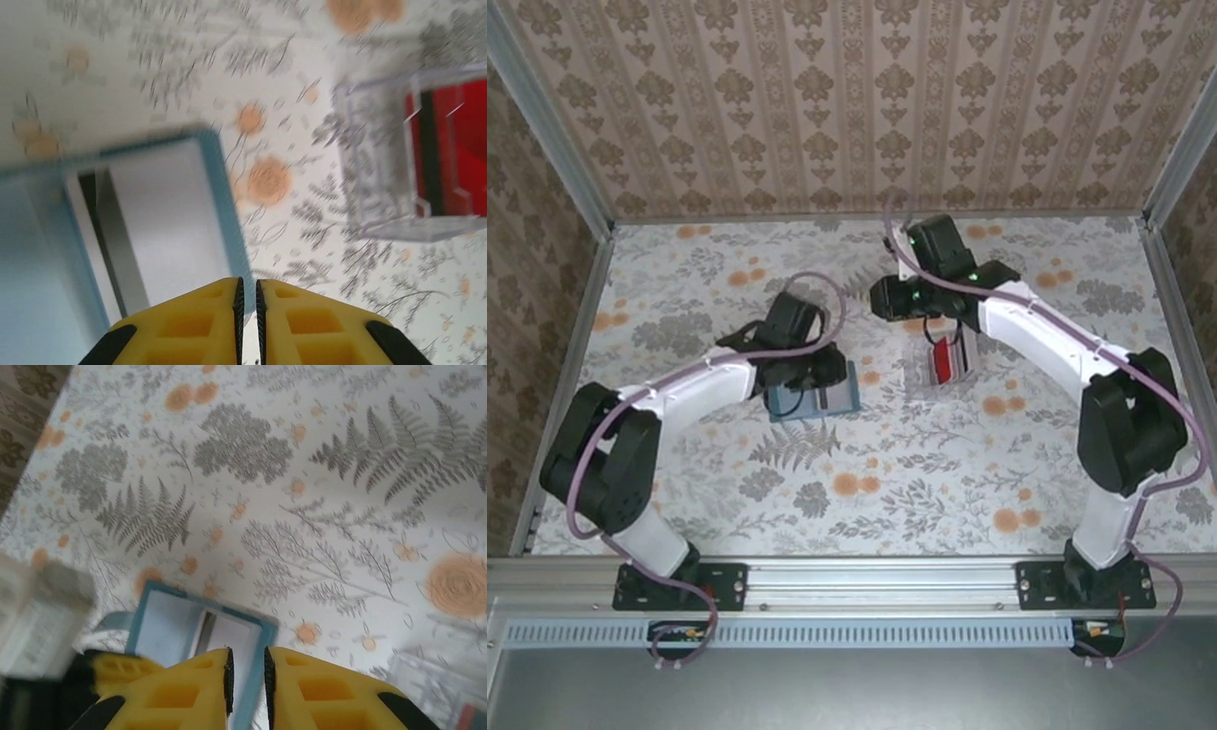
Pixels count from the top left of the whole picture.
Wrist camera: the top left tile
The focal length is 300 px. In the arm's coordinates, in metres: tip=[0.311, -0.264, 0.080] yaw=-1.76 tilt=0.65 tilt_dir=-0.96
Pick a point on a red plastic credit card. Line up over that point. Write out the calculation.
Red plastic credit card: pixel (456, 144)
Spot straight below the gripper: (194, 252)
Offset right in the picture ≈ 0.164 m
Offset up in the picture ≈ 0.057 m
Picture right, in the arm's axes = (cos(yaw), sin(yaw)) = (cos(-1.76), sin(-1.76)) = (-0.188, -0.982)
Picture up, in the arm's axes = (-sin(yaw), cos(yaw)) = (0.982, -0.188)
Move = offset right × picture right + offset up × picture up = 0.164 × (-0.188, -0.982) + 0.057 × (0.982, -0.188) = (0.025, -0.172) m
Target = tip + move = (0.311, -0.264) + (0.025, -0.172) = (0.336, -0.436) m
Distance to move = √(0.025² + (-0.172)²) = 0.174 m
Already lined up (within 0.02 m)? 0.174 ≥ 0.02, so no
